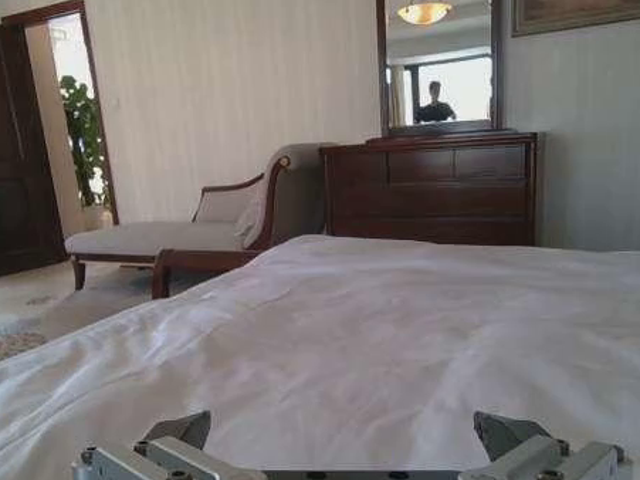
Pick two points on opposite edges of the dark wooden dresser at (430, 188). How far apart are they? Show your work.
Real size ≈ 112.0 cm
Endpoints: (327, 188), (537, 188)
Size in pixels = 537 - 327 = 210 px
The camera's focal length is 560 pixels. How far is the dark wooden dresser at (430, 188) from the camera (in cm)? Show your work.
Depth = focal length * real size / size in pixels = 560 * 112.0 / 210 = 298.7 cm
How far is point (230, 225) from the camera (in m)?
3.720
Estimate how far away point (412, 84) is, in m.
3.240
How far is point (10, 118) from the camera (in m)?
4.645
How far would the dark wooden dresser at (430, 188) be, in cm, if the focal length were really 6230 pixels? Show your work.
Depth = focal length * real size / size in pixels = 6230 * 112.0 / 210 = 3322.7 cm
